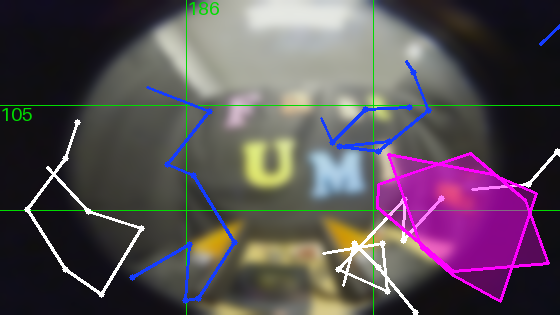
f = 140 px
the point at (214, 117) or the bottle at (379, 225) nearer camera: The bottle at (379, 225)
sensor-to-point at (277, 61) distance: 84.2 in
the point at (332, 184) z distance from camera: 33.4 in
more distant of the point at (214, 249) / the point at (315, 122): The point at (315, 122)
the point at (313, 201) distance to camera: 32.7 in
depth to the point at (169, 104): 30.6 in
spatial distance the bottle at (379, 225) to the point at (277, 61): 123.2 in
